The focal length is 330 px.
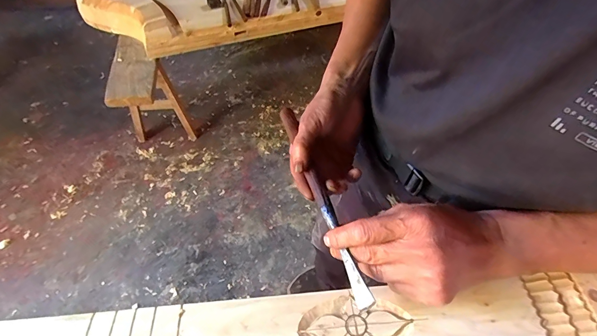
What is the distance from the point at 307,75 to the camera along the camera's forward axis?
2.20 m

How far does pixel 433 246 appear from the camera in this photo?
26.3 cm

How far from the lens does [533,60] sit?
214 mm

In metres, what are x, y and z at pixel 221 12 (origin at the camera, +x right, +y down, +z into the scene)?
(-0.325, -0.661, 1.416)

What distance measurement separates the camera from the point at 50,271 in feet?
4.34

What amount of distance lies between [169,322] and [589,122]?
0.37 m

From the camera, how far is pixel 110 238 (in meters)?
1.41

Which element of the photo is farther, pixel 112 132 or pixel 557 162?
pixel 112 132

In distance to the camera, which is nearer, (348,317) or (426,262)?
(426,262)

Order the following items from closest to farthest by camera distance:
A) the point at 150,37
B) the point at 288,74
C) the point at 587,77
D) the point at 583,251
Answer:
the point at 587,77 < the point at 583,251 < the point at 150,37 < the point at 288,74

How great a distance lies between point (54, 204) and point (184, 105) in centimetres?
79.5

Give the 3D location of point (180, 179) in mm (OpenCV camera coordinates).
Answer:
(-564, 53, 1599)

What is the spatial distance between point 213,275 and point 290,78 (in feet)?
4.33

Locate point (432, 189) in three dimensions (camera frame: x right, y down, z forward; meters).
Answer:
(0.142, 0.022, 0.354)

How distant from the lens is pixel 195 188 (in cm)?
156.2

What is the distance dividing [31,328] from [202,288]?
1.02m

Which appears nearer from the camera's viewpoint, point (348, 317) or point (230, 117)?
point (348, 317)

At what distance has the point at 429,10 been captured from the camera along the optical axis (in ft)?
0.89

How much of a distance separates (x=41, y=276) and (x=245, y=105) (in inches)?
49.02

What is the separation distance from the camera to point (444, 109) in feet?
0.93

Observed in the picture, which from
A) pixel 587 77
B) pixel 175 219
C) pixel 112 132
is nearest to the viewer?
pixel 587 77

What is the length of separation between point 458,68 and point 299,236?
4.094 ft

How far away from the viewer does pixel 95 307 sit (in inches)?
48.74
